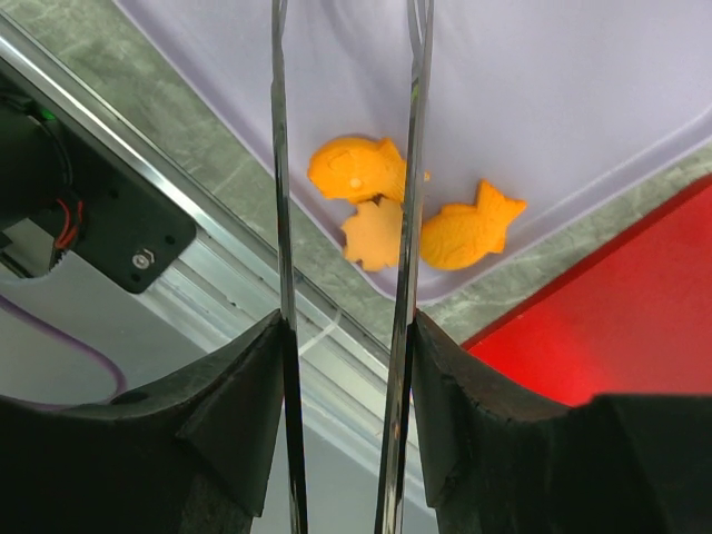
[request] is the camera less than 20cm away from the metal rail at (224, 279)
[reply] nope
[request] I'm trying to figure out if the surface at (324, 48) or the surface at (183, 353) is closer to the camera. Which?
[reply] the surface at (324, 48)
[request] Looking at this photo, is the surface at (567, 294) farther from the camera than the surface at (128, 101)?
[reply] yep
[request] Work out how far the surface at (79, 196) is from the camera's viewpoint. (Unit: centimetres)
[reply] 25.3cm
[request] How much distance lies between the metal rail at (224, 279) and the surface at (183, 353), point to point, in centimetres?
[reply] 7.4cm
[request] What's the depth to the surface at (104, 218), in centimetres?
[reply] 26.0cm
